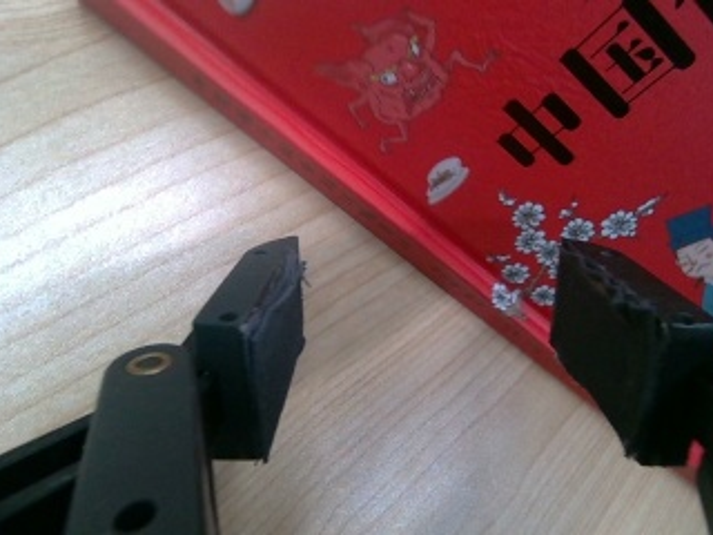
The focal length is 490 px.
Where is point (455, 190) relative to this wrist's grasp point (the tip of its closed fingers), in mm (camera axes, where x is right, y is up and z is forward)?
(10, 21, 10)

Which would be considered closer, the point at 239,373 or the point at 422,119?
the point at 239,373

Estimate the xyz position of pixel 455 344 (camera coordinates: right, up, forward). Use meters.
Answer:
(0.027, -0.020, 0.128)

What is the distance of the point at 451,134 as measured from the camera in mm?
115

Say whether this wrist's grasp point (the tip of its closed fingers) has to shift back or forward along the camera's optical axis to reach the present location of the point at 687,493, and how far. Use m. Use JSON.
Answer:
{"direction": "forward", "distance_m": 0.042}

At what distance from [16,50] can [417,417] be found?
11.6 centimetres

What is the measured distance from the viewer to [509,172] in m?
0.117

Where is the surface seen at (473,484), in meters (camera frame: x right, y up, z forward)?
(0.029, -0.054, 0.119)

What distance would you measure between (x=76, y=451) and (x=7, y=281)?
0.041 metres

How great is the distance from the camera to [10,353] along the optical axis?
0.086 meters

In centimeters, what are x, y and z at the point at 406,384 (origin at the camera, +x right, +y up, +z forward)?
(1.2, -2.9, 11.8)

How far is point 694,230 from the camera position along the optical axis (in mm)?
102

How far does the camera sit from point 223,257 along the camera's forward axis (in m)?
0.107

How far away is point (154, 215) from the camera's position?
0.103m

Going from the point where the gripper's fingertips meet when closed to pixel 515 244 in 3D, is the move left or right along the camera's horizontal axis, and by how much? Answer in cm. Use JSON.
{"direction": "right", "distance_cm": 2.6}

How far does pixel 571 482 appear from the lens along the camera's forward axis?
0.133 meters

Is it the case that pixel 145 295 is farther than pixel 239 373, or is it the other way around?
pixel 145 295

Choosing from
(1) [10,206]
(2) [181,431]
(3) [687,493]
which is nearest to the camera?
(2) [181,431]

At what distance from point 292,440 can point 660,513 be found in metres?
0.124

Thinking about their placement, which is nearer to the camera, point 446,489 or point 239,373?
point 239,373

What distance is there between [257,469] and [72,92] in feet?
0.281

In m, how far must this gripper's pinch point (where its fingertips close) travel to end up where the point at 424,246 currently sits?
0.013

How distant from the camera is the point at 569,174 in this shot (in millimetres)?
106

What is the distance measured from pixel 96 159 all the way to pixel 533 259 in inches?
4.04

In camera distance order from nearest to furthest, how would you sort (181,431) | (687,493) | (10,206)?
1. (181,431)
2. (10,206)
3. (687,493)

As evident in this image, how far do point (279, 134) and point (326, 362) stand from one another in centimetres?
5.3

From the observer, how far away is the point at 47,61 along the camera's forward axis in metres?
0.101
